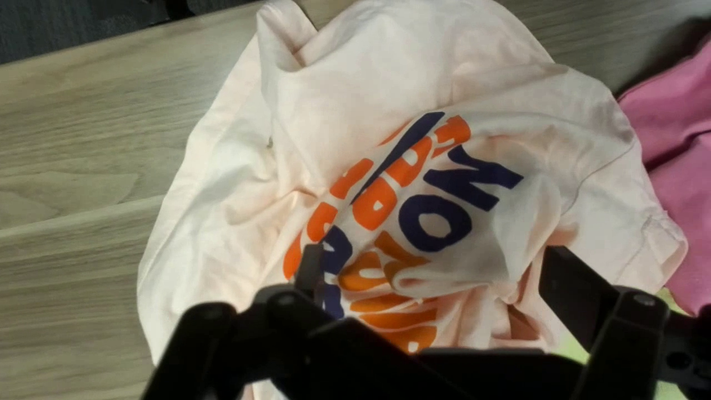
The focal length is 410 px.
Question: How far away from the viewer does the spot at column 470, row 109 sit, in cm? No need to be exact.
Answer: Close to 23 centimetres.

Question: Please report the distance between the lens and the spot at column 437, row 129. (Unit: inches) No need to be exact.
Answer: Its depth is about 8 inches.

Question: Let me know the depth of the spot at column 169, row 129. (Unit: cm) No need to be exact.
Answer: The depth is 27 centimetres.

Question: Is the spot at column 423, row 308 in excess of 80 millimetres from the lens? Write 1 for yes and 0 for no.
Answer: 1

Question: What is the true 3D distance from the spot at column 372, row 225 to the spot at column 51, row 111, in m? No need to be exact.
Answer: Roughly 0.24 metres in a straight line.

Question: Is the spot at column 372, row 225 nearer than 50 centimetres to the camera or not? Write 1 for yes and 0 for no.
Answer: 1

